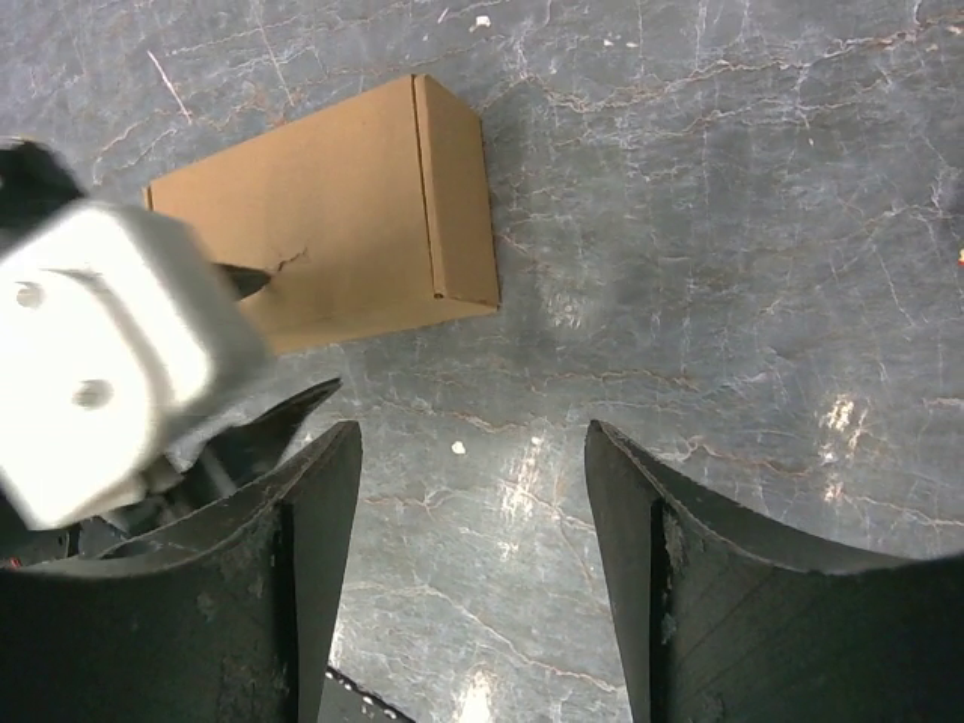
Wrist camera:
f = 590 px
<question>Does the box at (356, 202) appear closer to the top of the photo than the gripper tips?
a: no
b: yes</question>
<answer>b</answer>
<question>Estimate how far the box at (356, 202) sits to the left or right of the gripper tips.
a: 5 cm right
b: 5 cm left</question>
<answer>b</answer>
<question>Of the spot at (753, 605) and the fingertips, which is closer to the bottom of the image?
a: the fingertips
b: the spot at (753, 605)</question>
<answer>b</answer>
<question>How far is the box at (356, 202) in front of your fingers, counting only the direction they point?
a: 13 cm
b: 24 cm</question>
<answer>a</answer>
